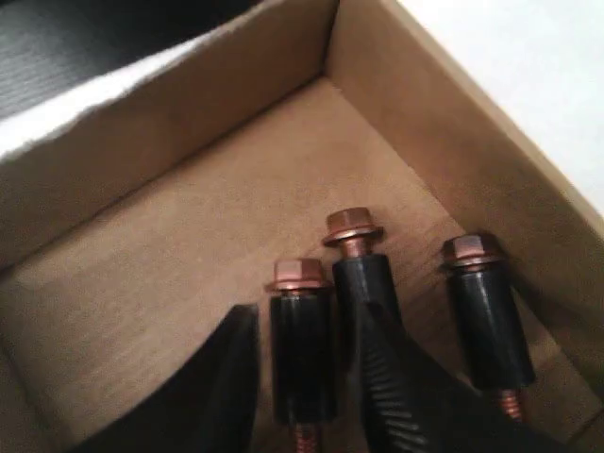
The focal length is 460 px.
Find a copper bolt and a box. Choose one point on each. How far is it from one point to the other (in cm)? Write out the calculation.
Copper bolt: at (353, 230), depth ~ 14.4 cm
Box: at (149, 216), depth ~ 16.0 cm
Offset across the image ~ 6.8 cm
Depth offset = 16.0 - 14.4 = 1.6 cm
Distance = sqrt(offset across the image**2 + depth offset**2) = sqrt(6.8**2 + 1.6**2) = 7.0 cm
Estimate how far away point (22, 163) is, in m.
0.119
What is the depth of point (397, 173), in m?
0.170
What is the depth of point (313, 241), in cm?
16.1
